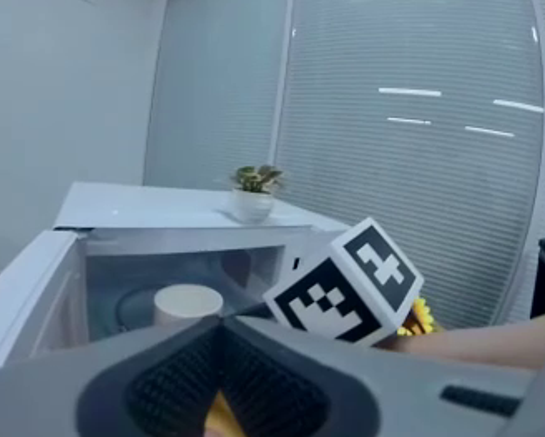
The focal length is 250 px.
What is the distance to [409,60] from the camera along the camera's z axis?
855 millimetres

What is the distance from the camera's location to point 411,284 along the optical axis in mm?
166

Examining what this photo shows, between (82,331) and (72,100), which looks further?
(72,100)

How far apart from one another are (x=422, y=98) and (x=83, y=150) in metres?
1.972

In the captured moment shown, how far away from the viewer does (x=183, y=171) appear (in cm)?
152.9

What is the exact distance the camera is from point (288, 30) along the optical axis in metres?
1.064

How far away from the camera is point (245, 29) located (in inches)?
46.56

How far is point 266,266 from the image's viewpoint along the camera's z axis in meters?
0.426

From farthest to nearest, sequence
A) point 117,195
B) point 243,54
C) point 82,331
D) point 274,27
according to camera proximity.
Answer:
point 243,54 → point 274,27 → point 117,195 → point 82,331

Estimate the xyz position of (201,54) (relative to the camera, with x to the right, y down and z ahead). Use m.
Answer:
(-0.420, -1.055, 1.354)

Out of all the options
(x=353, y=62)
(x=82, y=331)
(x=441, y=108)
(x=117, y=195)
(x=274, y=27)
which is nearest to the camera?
(x=82, y=331)

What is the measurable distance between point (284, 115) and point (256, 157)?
9.89 inches

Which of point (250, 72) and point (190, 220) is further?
point (250, 72)

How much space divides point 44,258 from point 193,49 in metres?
1.736

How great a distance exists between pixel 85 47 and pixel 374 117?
187.7cm

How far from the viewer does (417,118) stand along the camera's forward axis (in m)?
0.883

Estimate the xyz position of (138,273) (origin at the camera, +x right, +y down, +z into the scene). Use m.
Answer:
(-0.296, 0.131, 0.511)

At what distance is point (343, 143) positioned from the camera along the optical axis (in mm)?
1037

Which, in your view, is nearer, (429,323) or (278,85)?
(429,323)

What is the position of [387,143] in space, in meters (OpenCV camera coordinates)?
(0.464, -0.285, 0.952)

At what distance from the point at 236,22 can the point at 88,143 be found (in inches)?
50.93

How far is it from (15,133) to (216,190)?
1339 millimetres

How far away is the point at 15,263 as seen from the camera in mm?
112
